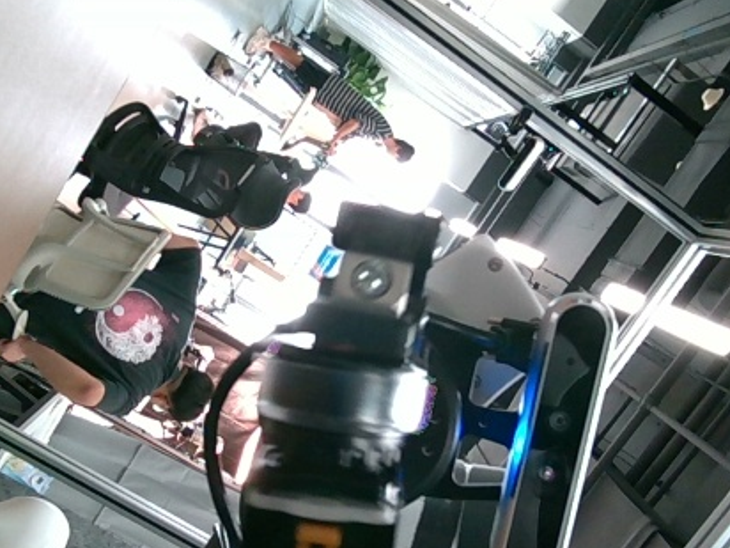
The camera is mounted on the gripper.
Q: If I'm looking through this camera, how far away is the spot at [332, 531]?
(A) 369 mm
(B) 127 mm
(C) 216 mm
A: B
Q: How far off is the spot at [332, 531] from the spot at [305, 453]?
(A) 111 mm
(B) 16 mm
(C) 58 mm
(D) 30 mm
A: B
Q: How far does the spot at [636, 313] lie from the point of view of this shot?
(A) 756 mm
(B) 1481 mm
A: B
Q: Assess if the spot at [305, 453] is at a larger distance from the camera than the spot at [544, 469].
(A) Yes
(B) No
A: B
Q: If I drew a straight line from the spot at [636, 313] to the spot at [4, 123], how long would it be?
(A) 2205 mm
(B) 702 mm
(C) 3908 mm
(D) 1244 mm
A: D
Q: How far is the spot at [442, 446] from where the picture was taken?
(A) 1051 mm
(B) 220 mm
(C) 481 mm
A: B
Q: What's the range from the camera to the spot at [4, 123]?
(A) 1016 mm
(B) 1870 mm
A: A
